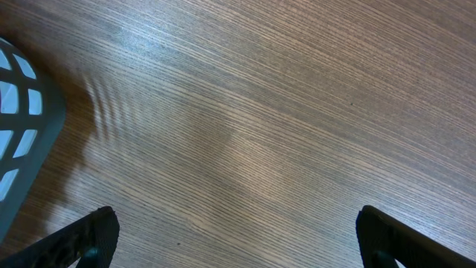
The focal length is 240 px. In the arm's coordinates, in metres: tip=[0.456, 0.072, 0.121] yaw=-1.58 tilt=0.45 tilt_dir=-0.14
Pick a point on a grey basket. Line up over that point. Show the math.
Grey basket: at (32, 100)
Where the gripper would land: (228, 169)
Offset right in the image ≈ -0.136 m
Offset up in the image ≈ 0.056 m
Image right, in the arm's axes = (cos(yaw), sin(yaw)) = (cos(-1.58), sin(-1.58)) = (-0.009, -1.000)
Image up, in the arm's axes = (-sin(yaw), cos(yaw)) = (1.000, -0.009)
Move = offset right * image right + offset up * image up = -0.136 * (-0.009, -1.000) + 0.056 * (1.000, -0.009) = (0.057, 0.135) m
Target = tip + move = (0.456, 0.072) + (0.057, 0.135) = (0.513, 0.207) m
Length of the move = sqrt(0.057^2 + 0.135^2) = 0.147 m
Lined up before the move (within 0.02 m)? 0.147 >= 0.02, so no
